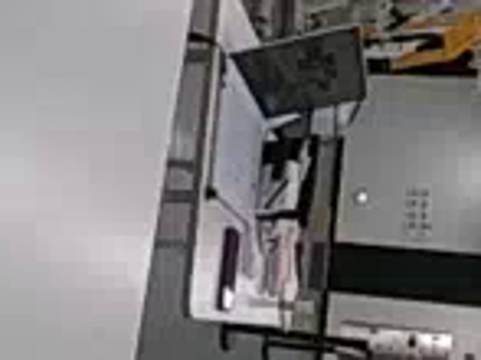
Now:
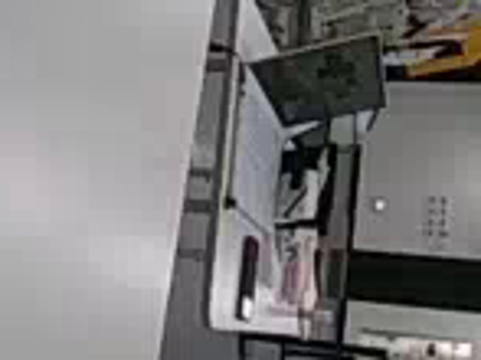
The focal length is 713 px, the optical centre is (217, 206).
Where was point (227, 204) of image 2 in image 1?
[208, 195]
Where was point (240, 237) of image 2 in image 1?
[221, 228]
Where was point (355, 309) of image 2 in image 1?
[336, 300]
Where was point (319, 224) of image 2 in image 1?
[300, 215]
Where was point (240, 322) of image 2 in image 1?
[221, 312]
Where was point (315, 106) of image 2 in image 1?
[297, 98]
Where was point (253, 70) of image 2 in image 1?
[235, 61]
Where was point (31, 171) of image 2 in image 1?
[5, 158]
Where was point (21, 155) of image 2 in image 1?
out of view
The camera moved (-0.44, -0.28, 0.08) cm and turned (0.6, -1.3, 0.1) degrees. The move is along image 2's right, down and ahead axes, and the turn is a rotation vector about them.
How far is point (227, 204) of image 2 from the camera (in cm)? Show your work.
Same point in image 1: (208, 195)
Lens distortion: small
Without the rotation = (208, 195) rotated by (-0.6, 1.3, -0.1) degrees = (224, 202)
Disparity in x = 224 − 227 = -3 px, too small to triangulate
Estimated depth ≈ 117.7 cm
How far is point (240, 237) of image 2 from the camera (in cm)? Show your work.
Same point in image 1: (221, 228)
Lens distortion: small
Without the rotation = (221, 228) rotated by (-0.6, 1.3, -0.1) degrees = (237, 235)
Disparity in x = 237 − 240 = -3 px, too small to triangulate
Estimated depth ≈ 128.0 cm
